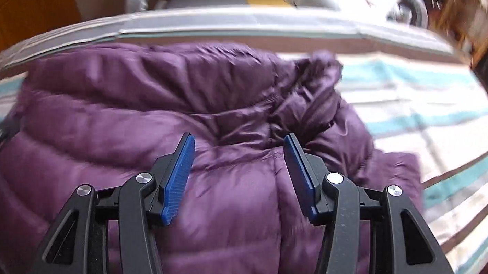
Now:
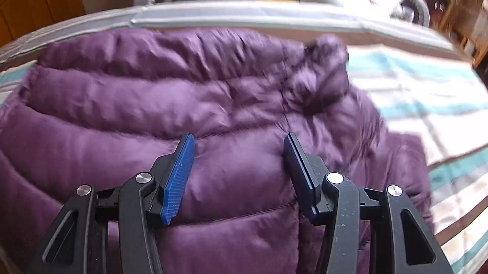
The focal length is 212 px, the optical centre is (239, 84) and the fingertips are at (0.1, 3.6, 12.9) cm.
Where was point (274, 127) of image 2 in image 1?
[260, 162]
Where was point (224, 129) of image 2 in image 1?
[211, 166]
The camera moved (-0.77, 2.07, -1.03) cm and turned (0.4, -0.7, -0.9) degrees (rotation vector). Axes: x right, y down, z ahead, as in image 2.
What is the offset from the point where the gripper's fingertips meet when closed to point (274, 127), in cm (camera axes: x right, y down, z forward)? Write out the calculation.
Match in image 1: (260, 162)
Lens distortion: small
Corrected for the turn = (260, 162) rotated by (-0.4, 0.7, 0.9) degrees = (261, 164)
Parallax in y = 164 − 127 = 37 px
Pixels from centre = 164 − 84 = 80 px
Depth = (focal length × move down − pixels from centre × move ahead) / parallax = (212 × 2.07 − 80 × (-1.03)) / 37 = (438.84 − (-82.4)) / 37 = 521.24 / 37 = 14.1 cm
Right of the camera = (x − centre x) × depth / focal length = (274 − 239) × 14.1 / 212 = 2.3 cm
Down from the camera = (y − centre y) × depth / focal length = (127 − 84) × 14.1 / 212 = 2.9 cm
From the fingertips = (right, down, depth) − fingertips = (2.3, 2.9, 14.1) − (0.1, 3.6, 12.9) = (2.2, -0.7, 1.2) cm
Between the fingers? maybe
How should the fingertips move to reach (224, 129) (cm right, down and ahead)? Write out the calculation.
Match in image 1: (211, 166)
Lens distortion: too large to triangulate
Depth ≈ 13.7 cm
Right of the camera = (x − centre x) × depth / focal length = (224 − 239) × 13.7 / 212 = -1.0 cm
Down from the camera = (y − centre y) × depth / focal length = (129 − 84) × 13.7 / 212 = 2.9 cm
From the fingertips = (right, down, depth) − fingertips = (-1.0, 2.9, 13.7) − (0.1, 3.6, 12.9) = (-1.1, -0.7, 0.8) cm
Between the fingers? maybe
